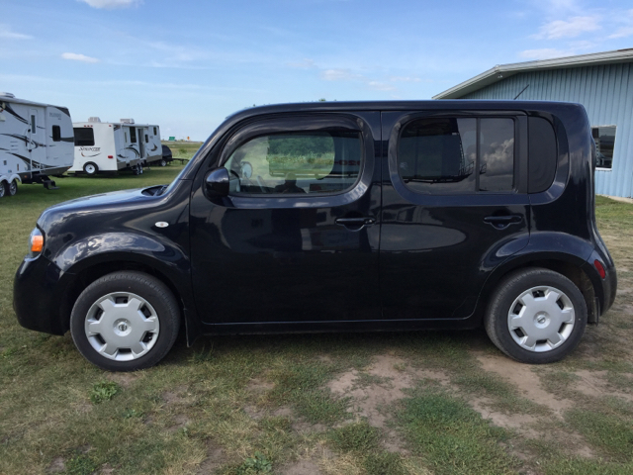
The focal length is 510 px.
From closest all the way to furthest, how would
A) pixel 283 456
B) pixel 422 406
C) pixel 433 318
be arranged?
pixel 283 456, pixel 422 406, pixel 433 318

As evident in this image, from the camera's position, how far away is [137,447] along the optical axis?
9.06 feet

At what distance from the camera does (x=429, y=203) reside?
3639 millimetres

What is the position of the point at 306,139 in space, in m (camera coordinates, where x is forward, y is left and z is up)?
(3.68, 0.07, 0.70)

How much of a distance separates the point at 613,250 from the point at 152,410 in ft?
22.6

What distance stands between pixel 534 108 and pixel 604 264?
1.26 m

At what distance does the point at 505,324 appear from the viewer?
3.76 m

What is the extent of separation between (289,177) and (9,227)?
861 centimetres

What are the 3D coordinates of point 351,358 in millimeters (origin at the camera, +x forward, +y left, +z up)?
(3889, -265, -916)

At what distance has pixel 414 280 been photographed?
371cm

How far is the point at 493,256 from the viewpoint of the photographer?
3693 millimetres

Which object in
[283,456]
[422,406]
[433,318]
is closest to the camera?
[283,456]

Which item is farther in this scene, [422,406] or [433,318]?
[433,318]

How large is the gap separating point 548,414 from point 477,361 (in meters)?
0.78

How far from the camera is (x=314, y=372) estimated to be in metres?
3.64

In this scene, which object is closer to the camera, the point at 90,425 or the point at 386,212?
the point at 90,425

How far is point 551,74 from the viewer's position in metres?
16.1

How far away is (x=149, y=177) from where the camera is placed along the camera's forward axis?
24125 millimetres

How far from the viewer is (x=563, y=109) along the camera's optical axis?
12.3ft

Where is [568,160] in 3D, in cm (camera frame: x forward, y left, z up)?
(371, -181, 55)

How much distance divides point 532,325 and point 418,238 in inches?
41.9

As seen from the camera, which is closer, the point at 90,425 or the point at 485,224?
the point at 90,425

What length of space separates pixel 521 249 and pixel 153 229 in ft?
8.55
